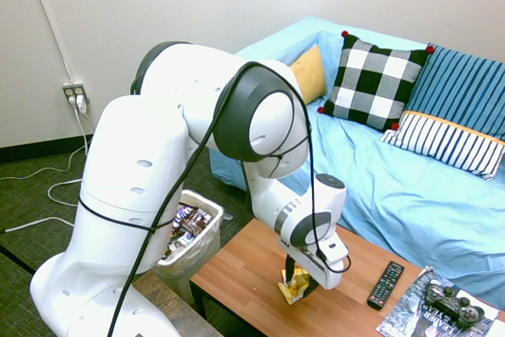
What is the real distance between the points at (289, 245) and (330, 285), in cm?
15.0
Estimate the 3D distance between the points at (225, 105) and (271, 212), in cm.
41.3
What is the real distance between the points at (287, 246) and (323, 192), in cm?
23.7
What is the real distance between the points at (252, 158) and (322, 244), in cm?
48.0
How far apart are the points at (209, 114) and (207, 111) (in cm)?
0.4
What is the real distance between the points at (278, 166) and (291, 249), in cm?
41.9
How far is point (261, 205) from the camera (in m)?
0.786
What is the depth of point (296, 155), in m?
0.558
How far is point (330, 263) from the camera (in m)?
0.828
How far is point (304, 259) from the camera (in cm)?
91.5
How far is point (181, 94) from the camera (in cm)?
41.4
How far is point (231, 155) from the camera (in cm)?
40.9
